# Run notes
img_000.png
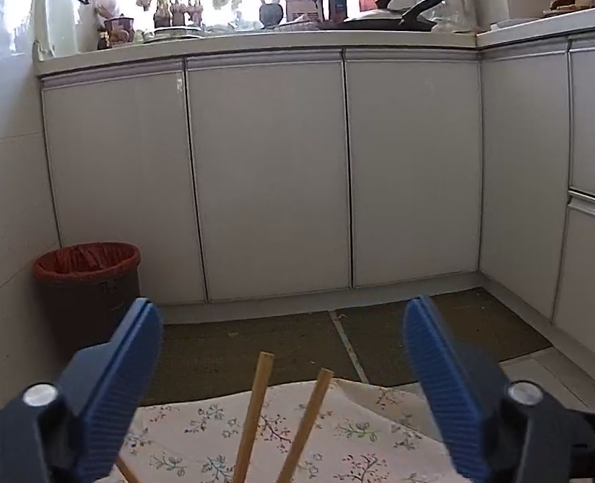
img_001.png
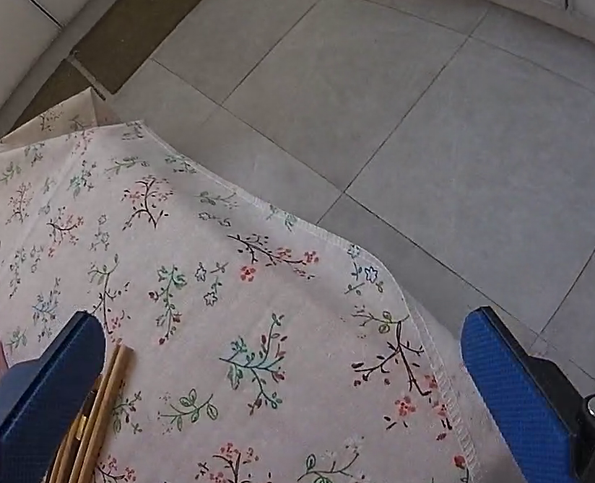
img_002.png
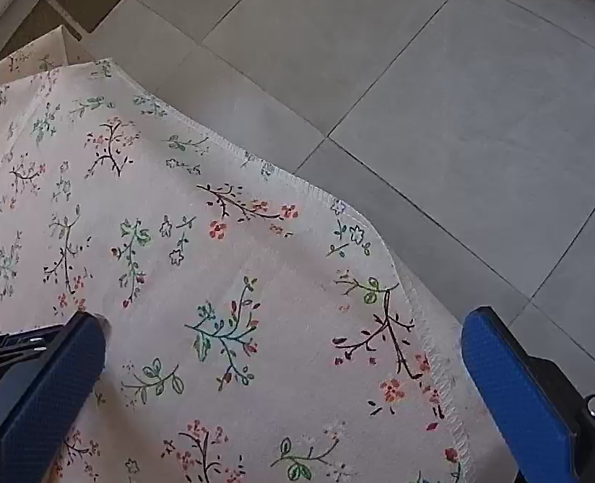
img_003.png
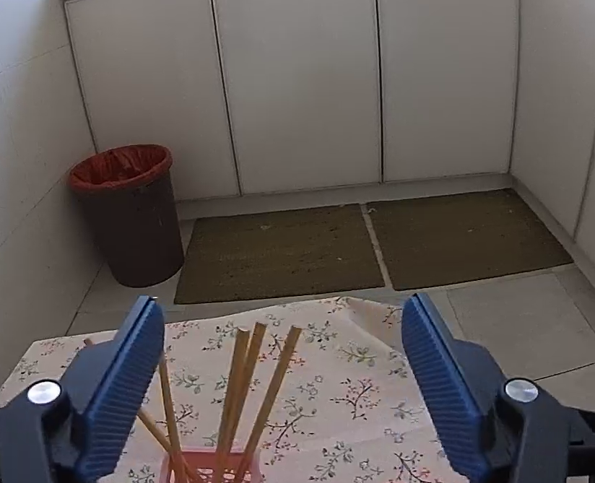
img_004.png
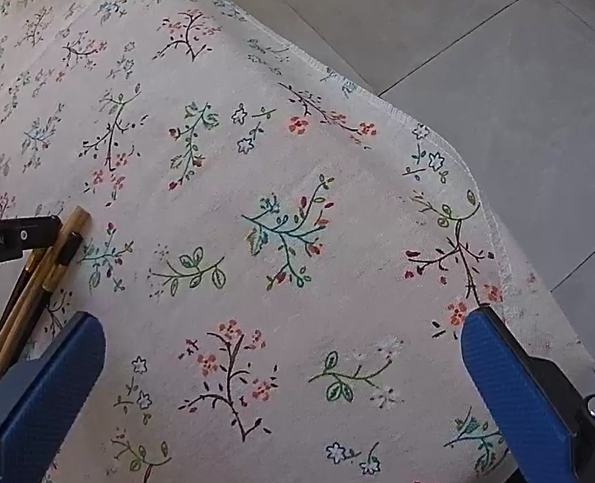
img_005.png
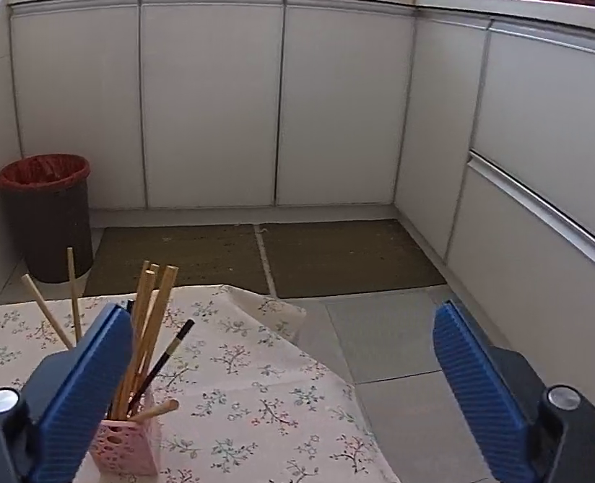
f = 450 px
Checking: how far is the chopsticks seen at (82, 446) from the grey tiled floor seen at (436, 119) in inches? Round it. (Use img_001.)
21
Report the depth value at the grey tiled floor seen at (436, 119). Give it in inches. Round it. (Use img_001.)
21
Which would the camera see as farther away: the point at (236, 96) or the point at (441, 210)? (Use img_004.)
point at (236, 96)
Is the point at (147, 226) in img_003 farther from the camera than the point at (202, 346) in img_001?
yes
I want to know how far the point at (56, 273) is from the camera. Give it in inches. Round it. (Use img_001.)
14
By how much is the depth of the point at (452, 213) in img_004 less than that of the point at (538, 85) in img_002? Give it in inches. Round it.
9
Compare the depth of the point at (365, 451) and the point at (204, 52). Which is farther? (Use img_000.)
point at (204, 52)
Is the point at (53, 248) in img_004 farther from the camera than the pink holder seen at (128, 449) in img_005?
no
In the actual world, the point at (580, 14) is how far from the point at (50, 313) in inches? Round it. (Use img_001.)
25
